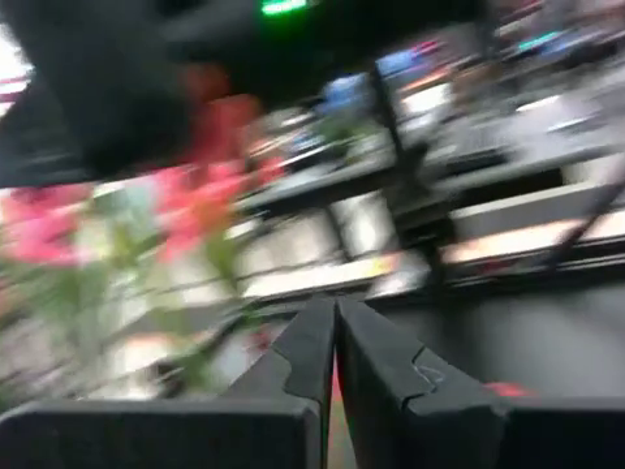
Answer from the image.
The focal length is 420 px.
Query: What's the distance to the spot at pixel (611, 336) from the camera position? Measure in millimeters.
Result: 408 mm.
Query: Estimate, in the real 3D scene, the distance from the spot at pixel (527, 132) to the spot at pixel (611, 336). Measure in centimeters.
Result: 64.0 cm.
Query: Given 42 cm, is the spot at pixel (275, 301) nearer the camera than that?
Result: Nope.
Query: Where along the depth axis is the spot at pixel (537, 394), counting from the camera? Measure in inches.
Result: 14.9 in.
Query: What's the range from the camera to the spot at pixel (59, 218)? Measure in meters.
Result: 0.227 m.
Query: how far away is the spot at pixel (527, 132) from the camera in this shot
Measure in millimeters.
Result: 931 mm.
